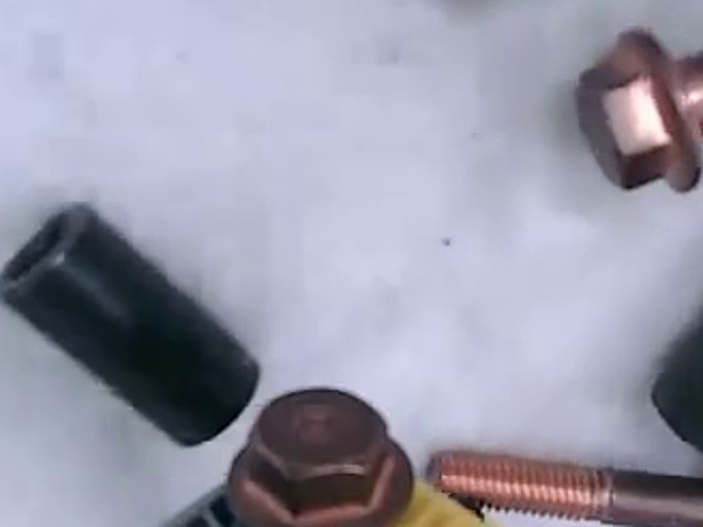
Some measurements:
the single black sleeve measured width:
16 millimeters
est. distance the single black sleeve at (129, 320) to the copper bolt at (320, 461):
35 millimeters
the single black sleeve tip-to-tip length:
36 millimeters
